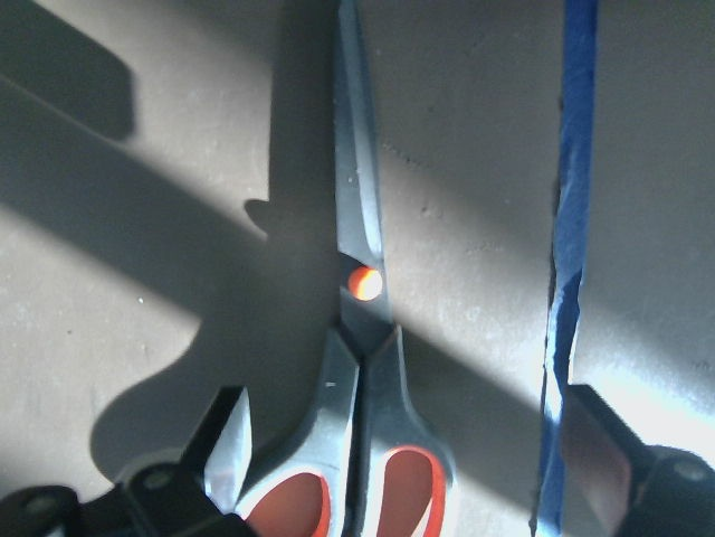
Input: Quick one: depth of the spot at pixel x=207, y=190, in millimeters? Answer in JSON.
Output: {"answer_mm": 153}
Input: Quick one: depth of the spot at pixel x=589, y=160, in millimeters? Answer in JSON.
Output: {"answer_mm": 159}
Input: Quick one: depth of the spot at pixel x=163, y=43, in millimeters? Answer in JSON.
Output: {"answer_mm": 143}
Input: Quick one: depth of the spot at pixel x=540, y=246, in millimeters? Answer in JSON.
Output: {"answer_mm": 164}
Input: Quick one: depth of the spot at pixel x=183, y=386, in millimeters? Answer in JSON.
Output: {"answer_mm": 166}
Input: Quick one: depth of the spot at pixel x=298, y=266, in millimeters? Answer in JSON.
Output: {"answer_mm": 160}
